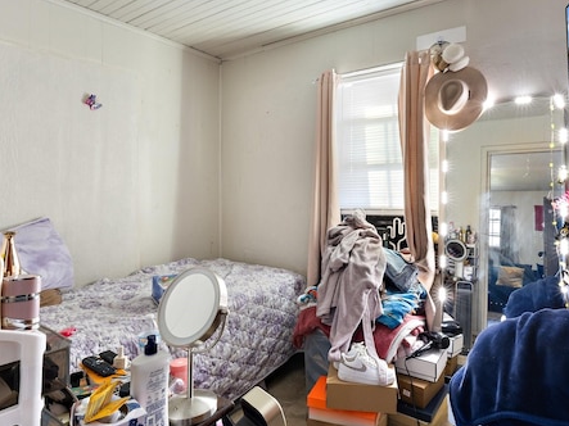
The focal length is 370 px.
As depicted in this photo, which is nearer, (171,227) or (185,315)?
(185,315)

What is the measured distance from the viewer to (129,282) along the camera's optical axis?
2.79 meters

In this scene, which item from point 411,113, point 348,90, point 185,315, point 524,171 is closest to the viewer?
point 185,315

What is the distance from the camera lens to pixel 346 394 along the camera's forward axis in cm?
179

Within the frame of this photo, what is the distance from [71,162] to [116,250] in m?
0.73

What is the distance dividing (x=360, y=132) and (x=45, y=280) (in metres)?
2.32

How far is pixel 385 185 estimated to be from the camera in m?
2.76

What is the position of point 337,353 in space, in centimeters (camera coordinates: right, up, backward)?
(29, -74, -195)

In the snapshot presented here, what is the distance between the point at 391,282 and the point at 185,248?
2.01m

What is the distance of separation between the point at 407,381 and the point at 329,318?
0.54 m

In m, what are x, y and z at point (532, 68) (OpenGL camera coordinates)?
(1.50, 0.88, -2.04)

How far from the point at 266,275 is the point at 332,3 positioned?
2058 millimetres

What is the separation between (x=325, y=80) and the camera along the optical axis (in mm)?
2845

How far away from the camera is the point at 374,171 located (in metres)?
2.81

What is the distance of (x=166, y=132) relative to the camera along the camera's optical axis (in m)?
3.35

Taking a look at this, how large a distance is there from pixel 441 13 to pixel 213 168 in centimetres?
240

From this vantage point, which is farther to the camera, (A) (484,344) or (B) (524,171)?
(B) (524,171)

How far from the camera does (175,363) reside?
3.89 ft

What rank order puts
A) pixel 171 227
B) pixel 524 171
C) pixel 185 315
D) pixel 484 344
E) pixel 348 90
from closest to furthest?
pixel 185 315
pixel 484 344
pixel 524 171
pixel 348 90
pixel 171 227

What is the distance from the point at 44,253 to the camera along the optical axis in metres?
2.52

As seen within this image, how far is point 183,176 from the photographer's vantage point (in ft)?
11.4

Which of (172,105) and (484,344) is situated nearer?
(484,344)

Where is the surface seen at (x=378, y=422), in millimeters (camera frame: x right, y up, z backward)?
(468, -1027, -1801)
